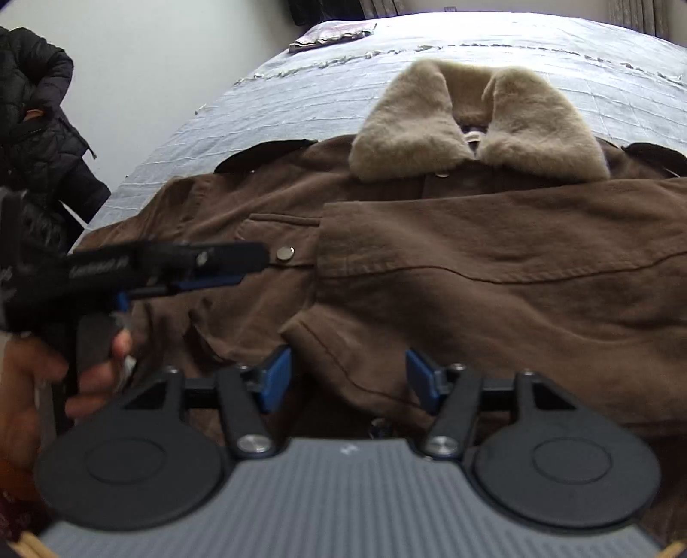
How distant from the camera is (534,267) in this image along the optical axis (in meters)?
0.184

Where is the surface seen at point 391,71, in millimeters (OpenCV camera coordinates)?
(88, -414, 526)

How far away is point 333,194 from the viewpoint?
30.1 centimetres

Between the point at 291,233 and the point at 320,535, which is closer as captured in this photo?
the point at 320,535

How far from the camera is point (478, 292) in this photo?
0.182m

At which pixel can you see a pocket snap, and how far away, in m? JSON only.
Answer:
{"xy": [285, 253], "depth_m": 0.261}

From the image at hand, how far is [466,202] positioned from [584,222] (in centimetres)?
9.8

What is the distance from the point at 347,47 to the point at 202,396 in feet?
3.308

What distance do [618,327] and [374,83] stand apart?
1.782 feet

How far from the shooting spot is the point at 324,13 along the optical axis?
159.1cm

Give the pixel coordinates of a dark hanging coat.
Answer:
[52, 86]

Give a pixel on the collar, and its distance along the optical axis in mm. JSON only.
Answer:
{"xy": [477, 115], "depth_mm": 310}

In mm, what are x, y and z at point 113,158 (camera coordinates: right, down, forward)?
(-1029, -536, 1040)

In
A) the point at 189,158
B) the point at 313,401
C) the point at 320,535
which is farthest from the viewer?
the point at 189,158

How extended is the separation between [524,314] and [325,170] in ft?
0.815

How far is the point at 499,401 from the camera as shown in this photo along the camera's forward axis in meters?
0.084

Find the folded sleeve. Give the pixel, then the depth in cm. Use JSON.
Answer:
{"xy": [493, 274], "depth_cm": 19.1}

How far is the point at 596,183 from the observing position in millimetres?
195

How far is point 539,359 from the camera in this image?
0.494ft

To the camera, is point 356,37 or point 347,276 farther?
point 356,37

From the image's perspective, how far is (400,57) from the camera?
1.890 feet
